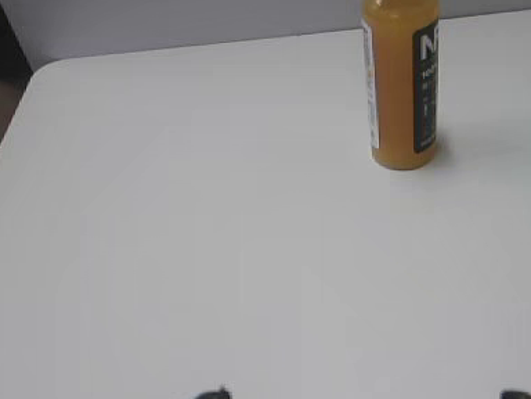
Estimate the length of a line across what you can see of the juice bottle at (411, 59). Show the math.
True size ≈ 4.6 cm
Endpoints: (364, 59), (437, 59)
Size in the image = 437 − 364 = 73 px
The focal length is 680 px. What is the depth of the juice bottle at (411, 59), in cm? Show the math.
Distance = focal length × true size ÷ size in the image = 680 × 4.6 ÷ 73 = 42.8 cm
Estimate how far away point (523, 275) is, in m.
0.408
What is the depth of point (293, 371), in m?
0.368
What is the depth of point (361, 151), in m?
0.497
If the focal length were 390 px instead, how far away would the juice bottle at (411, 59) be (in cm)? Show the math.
Distance = focal length × true size ÷ size in the image = 390 × 4.6 ÷ 73 = 24.6 cm
